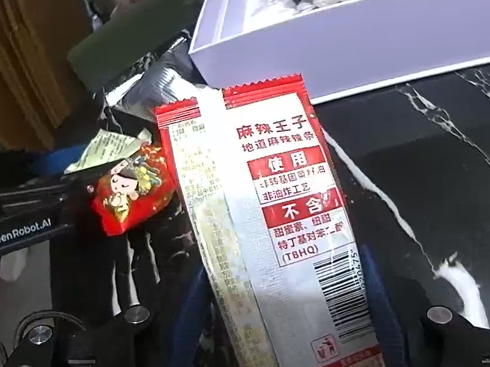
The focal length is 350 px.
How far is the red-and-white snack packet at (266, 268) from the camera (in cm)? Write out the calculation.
Real size ≈ 4.9 cm
Opposite edges: (212, 288), (353, 237)
Size in pixels = √((353 - 212)² + (288 - 237)²) = 150 px
Distance = focal length · real size / size in pixels = 350 · 4.9 / 150 = 11.4 cm
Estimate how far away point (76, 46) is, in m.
0.888
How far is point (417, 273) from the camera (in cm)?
12.7
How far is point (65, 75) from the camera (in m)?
0.865
